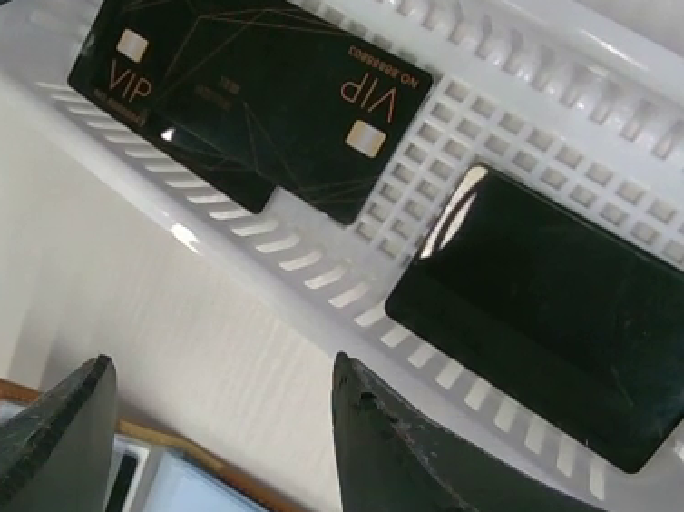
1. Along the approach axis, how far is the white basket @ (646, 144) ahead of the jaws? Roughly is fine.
7 centimetres
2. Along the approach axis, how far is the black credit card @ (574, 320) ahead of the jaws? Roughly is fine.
4 centimetres
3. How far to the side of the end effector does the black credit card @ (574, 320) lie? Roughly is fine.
right 10 centimetres
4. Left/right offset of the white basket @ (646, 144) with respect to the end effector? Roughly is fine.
right 12 centimetres
